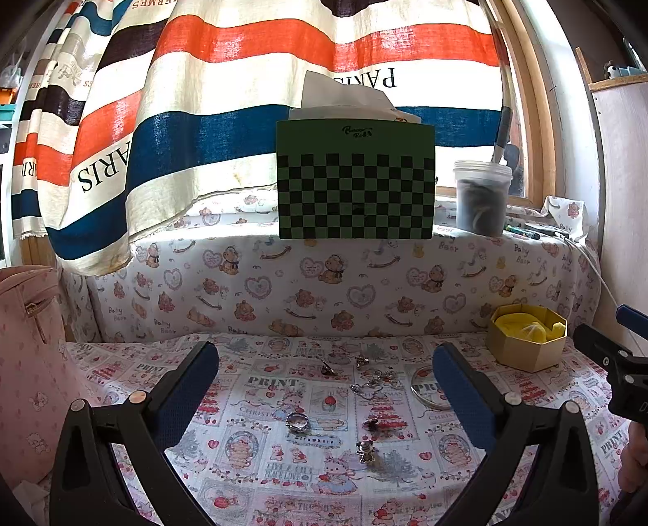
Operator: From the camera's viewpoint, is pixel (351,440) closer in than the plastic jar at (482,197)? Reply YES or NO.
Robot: YES
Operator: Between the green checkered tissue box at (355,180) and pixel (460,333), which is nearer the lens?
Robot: the green checkered tissue box at (355,180)
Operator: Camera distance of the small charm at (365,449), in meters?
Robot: 0.158 m
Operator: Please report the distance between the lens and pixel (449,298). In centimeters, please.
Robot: 30.7 cm
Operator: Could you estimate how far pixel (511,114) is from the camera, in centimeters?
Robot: 23.7 cm
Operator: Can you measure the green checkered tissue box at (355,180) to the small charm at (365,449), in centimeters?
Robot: 25.0 cm
